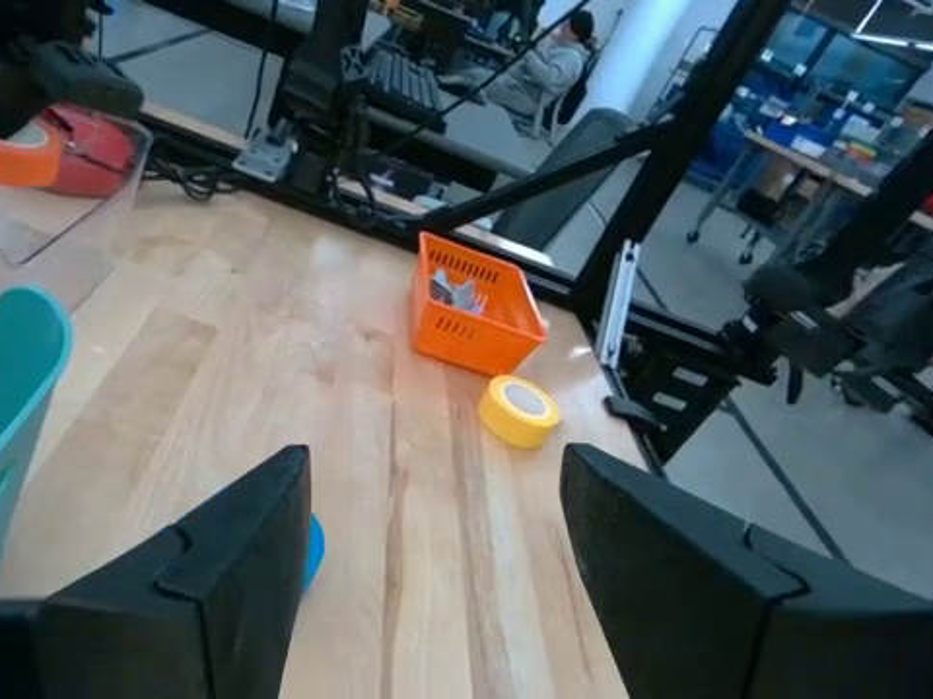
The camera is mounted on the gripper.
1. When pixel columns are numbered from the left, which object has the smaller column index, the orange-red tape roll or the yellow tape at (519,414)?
the orange-red tape roll
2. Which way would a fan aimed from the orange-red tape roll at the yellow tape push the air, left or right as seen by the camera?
right
